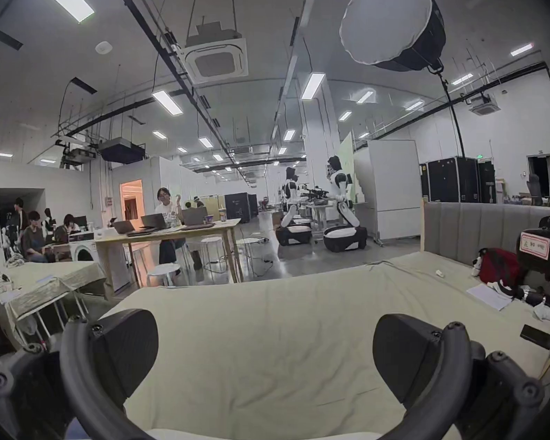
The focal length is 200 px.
Input: How far apart, point to point, are point (360, 240) and point (227, 102)?
A) 4.78 m
B) 3.29 m
C) 6.93 m
Output: C)
Input: Between point (302, 258) and point (159, 161), how much farther out is the latter?
A) 1.82 m
B) 3.18 m
C) 9.73 m
D) 5.56 m
Output: B)
Input: Looking at this photo, is point (360, 240) farther from the camera than point (357, 284)?
A) Yes
B) No
Output: A)
Input: At what distance from the camera does point (265, 264) appear?
A) 2.91 m
B) 5.28 m
Output: A)
Input: What is the distance between the camera and point (301, 159)?
A) 3.49 m
B) 5.29 m
C) 8.03 m
Output: C)
Input: From where this photo was taken, how far away is point (227, 102)?
A) 6.69 m
B) 9.93 m
Output: A)
Input: Estimate the distance that separates point (301, 159) and point (159, 161).
A) 2.99 m
B) 10.63 m
C) 5.64 m
Output: C)
Input: How far is point (302, 258) located from point (357, 284)?
A) 3.38 m
B) 5.46 m
C) 2.09 m
D) 8.82 m
Output: C)
